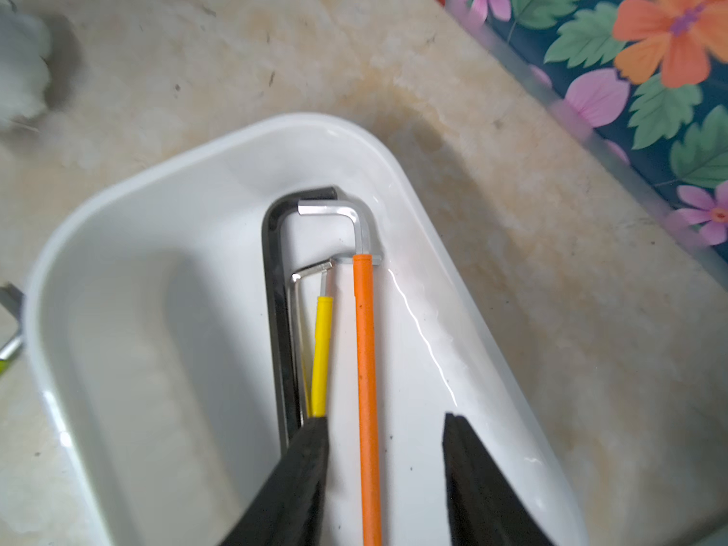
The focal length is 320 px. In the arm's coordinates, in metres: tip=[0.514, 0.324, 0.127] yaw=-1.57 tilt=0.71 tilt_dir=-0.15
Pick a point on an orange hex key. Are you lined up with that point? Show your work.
Orange hex key: pixel (365, 369)
Where the gripper would land if lowered vertically: (349, 386)
Offset right in the image ≈ 0.008 m
Offset up in the image ≈ 0.010 m
Image right, in the arm's axes = (cos(yaw), sin(yaw)) = (cos(-1.57), sin(-1.57)) = (0.001, -1.000)
Image up, in the arm's axes = (-sin(yaw), cos(yaw)) = (1.000, 0.001)
Move = offset right × image right + offset up × image up = 0.008 × (0.001, -1.000) + 0.010 × (1.000, 0.001) = (0.010, -0.008) m
Goal = tip + move = (0.514, 0.324) + (0.010, -0.008) = (0.524, 0.316) m
Distance to move = √(0.010² + (-0.008)²) = 0.013 m
Lined up (within 0.02 m)? 0.013 < 0.02, so yes
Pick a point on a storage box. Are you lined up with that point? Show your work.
Storage box: pixel (150, 318)
Where the gripper would land if lowered vertically: (349, 386)
Offset right in the image ≈ -0.114 m
Offset up in the image ≈ 0.034 m
Image right, in the arm's axes = (cos(yaw), sin(yaw)) = (cos(-1.57), sin(-1.57)) = (0.001, -1.000)
Image up, in the arm's axes = (-sin(yaw), cos(yaw)) = (1.000, 0.001)
Move = offset right × image right + offset up × image up = -0.114 × (0.001, -1.000) + 0.034 × (1.000, 0.001) = (0.034, 0.114) m
Goal = tip + move = (0.514, 0.324) + (0.034, 0.114) = (0.548, 0.438) m
Distance to move = √(0.034² + 0.114²) = 0.119 m
Lined up (within 0.02 m)? 0.119 ≥ 0.02, so no
